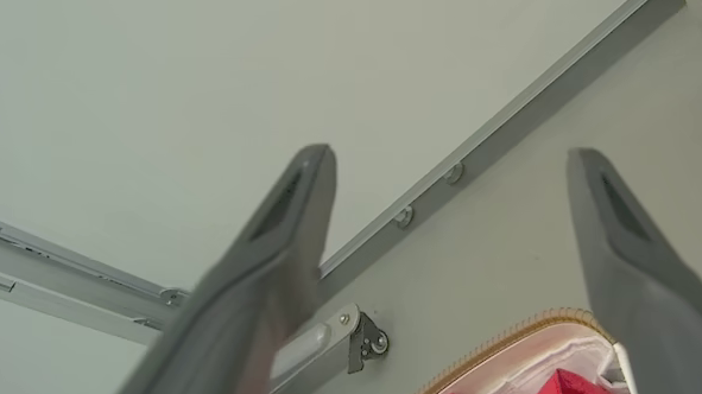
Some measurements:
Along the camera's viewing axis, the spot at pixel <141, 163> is 769mm out.
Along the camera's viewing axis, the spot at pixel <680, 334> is 69mm out.
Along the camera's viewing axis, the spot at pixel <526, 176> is 750mm out.
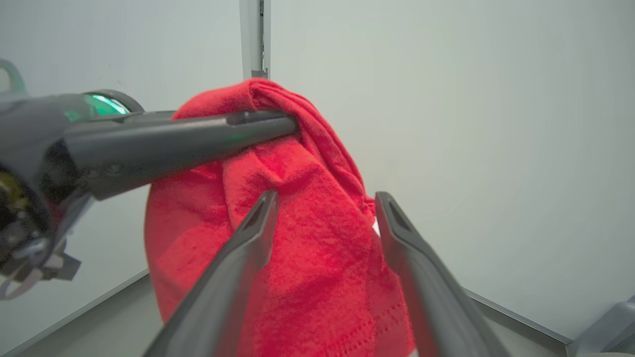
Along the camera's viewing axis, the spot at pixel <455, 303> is 61mm out.
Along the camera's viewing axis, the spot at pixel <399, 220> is 93mm out.
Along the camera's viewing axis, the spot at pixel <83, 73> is 361mm out.
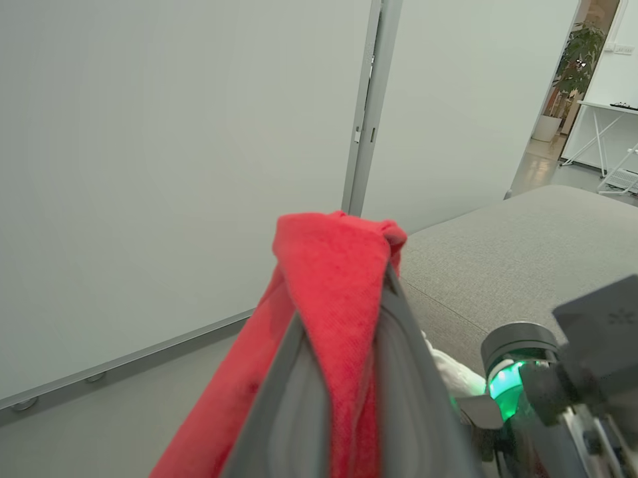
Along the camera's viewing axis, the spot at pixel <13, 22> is 345mm out.
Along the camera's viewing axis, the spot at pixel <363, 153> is 769mm out.
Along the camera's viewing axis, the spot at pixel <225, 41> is 480mm out.
